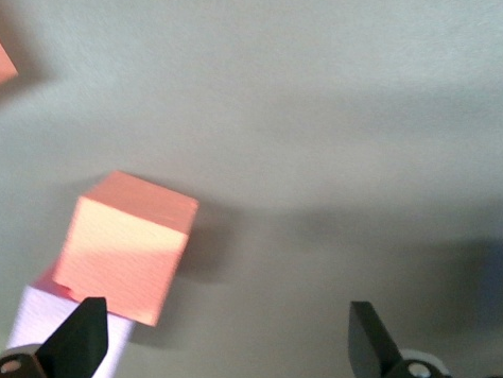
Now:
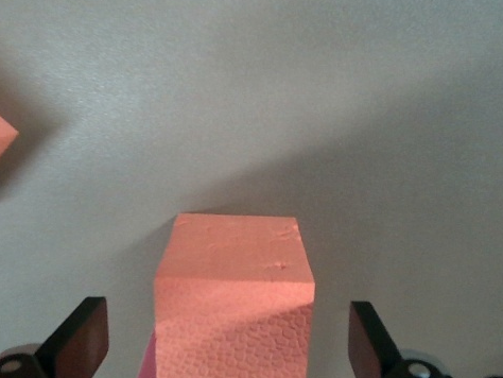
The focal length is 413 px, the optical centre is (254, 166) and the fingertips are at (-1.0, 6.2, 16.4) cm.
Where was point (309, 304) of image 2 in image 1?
[179, 248]
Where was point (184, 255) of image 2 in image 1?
[108, 192]
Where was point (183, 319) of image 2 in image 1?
[90, 232]
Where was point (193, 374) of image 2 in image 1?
[85, 274]
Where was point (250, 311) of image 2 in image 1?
[138, 241]
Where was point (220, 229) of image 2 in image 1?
[139, 188]
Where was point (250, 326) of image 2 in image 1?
[135, 252]
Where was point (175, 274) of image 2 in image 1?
[96, 200]
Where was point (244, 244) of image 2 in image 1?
[151, 201]
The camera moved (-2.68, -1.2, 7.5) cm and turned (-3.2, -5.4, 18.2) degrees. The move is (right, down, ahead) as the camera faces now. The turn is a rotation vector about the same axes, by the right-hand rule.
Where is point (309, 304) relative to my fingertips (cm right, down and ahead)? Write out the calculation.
Match in image 1: (179, 248)
Lens distortion: small
Corrected for the turn = (179, 248) rotated by (3.2, 5.4, -18.2) degrees = (244, 237)
Parallax in y = 237 − 304 = -67 px
Pixels from centre = 237 − 166 = 71 px
Depth = (focal length × move down − pixels from centre × move ahead) ÷ parallax = (413 × (-1.2) − 71 × 7.5) ÷ (-67) = (-495.6 − 532.5) ÷ (-67) = -1028.1 ÷ (-67) = 15.3 cm
Right of the camera = (x − centre x) × depth ÷ focal length = (309 − 254) × 15.3 ÷ 413 = 2.0 cm
Down from the camera = (y − centre y) × depth ÷ focal length = (304 − 166) × 15.3 ÷ 413 = 5.1 cm
Offset = (right, down, depth) − fingertips = (2.0, 5.1, 15.3) − (-1.0, 6.2, 16.4) = (3.0, -1.1, -1.1) cm
Would the fingertips close on that exact spot? maybe
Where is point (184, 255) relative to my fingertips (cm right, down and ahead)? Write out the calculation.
Match in image 1: (108, 192)
Lens distortion: small
Corrected for the turn = (108, 192) rotated by (3.2, 5.4, -18.2) degrees = (162, 206)
Parallax in y = 206 − 255 = -49 px
Pixels from centre = 206 − 166 = 40 px
Depth = (focal length × move down − pixels from centre × move ahead) ÷ parallax = (413 × (-1.2) − 40 × 7.5) ÷ (-49) = (-495.6 − 300) ÷ (-49) = -795.6 ÷ (-49) = 16.2 cm
Right of the camera = (x − centre x) × depth ÷ focal length = (184 − 254) × 16.2 ÷ 413 = -2.7 cm
Down from the camera = (y − centre y) × depth ÷ focal length = (255 − 166) × 16.2 ÷ 413 = 3.5 cm
Offset = (right, down, depth) − fingertips = (-2.7, 3.5, 16.2) − (-1.0, 6.2, 16.4) = (-1.7, -2.7, -0.2) cm
Would the fingertips close on that exact spot? no
